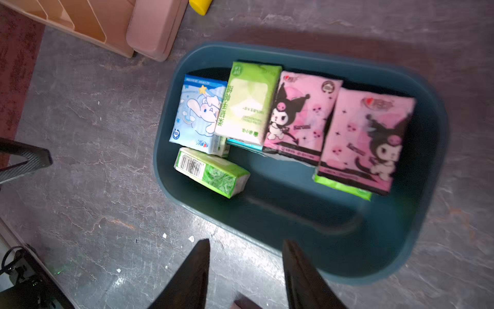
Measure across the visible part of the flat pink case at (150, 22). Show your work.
True size ≈ 7.1 cm
Opposite edges: (132, 15), (177, 32)
Size in pixels = √((177 − 132)² + (32 − 15)²) = 48 px
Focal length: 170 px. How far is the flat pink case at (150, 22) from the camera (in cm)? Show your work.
Distance from the camera = focal length × true size / size in pixels = 170 × 7.1 / 48 = 25.1 cm
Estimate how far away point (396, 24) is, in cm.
18.4
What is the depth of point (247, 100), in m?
0.169
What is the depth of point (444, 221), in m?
0.168
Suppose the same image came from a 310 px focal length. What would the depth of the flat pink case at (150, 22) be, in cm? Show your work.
Distance from the camera = focal length × true size / size in pixels = 310 × 7.1 / 48 = 45.9 cm
